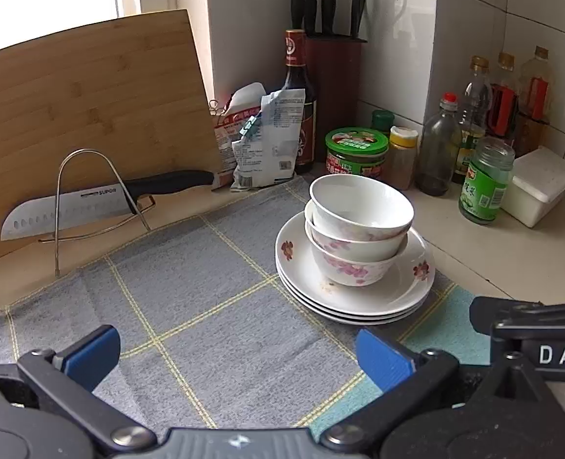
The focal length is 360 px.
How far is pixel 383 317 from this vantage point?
13.20 inches

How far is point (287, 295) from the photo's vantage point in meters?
0.41

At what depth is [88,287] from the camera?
0.40 meters

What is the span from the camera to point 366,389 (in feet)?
1.03

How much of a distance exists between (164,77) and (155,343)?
34.3 centimetres

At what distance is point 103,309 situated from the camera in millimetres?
372

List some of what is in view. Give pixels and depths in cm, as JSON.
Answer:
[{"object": "bamboo cutting board", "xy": [77, 120], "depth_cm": 38.9}, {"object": "knife", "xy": [106, 203], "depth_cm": 42.7}, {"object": "grey checked cloth", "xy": [194, 305], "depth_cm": 38.7}]

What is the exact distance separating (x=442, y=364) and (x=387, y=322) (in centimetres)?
26.1

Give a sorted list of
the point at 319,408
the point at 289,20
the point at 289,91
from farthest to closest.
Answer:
the point at 289,20
the point at 289,91
the point at 319,408

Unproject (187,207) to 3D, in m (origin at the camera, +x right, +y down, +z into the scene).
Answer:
(-0.143, -0.034, 0.539)

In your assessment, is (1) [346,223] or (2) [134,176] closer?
(1) [346,223]

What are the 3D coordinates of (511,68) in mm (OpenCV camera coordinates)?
(449, -309, 551)

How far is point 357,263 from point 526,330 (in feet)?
0.79

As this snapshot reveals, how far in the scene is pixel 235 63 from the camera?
57.2 cm

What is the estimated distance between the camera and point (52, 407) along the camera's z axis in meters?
0.06

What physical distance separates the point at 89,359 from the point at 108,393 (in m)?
0.24

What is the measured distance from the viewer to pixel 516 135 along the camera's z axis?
70.1cm

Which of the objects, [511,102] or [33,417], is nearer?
[33,417]
